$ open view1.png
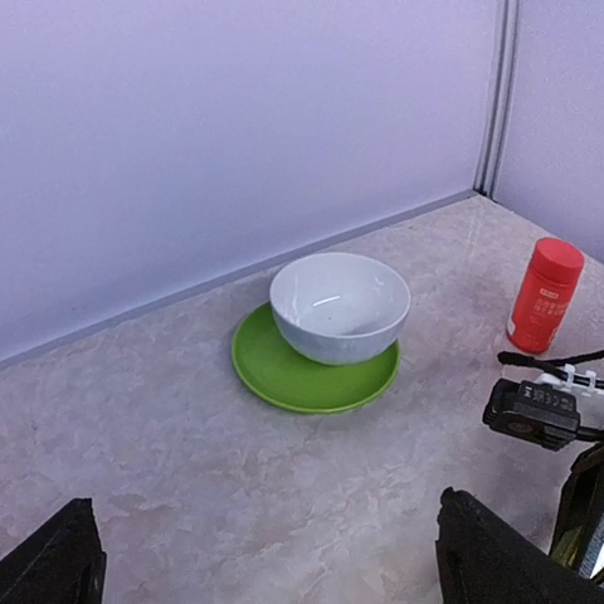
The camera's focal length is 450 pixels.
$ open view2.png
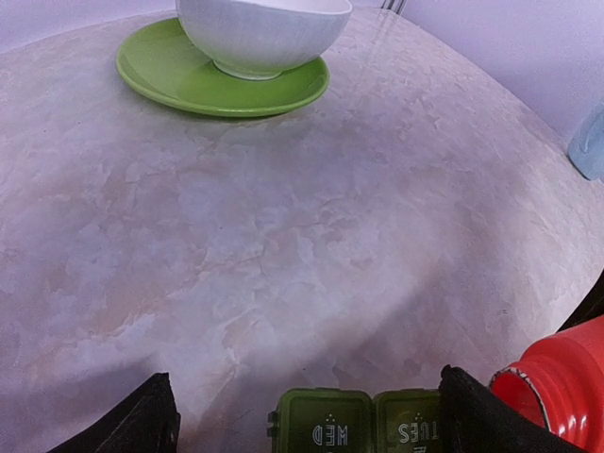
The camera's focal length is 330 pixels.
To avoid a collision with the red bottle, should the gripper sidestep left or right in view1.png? left
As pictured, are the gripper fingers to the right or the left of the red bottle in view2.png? left
